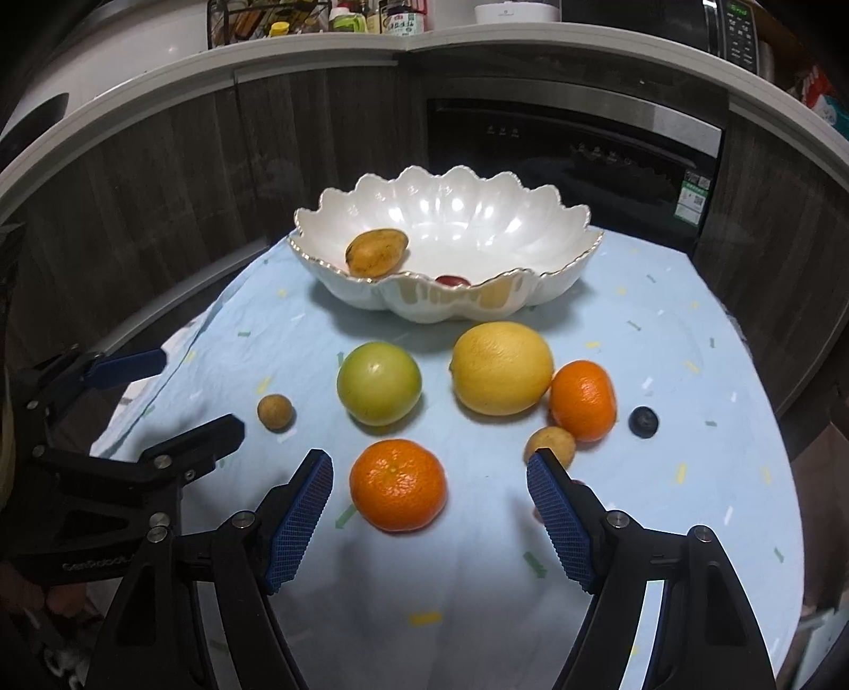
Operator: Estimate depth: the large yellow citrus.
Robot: 16.4 cm
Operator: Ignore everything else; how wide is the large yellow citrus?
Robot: 5.7 cm
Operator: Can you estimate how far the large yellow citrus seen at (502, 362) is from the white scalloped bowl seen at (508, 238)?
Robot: 23.0 cm
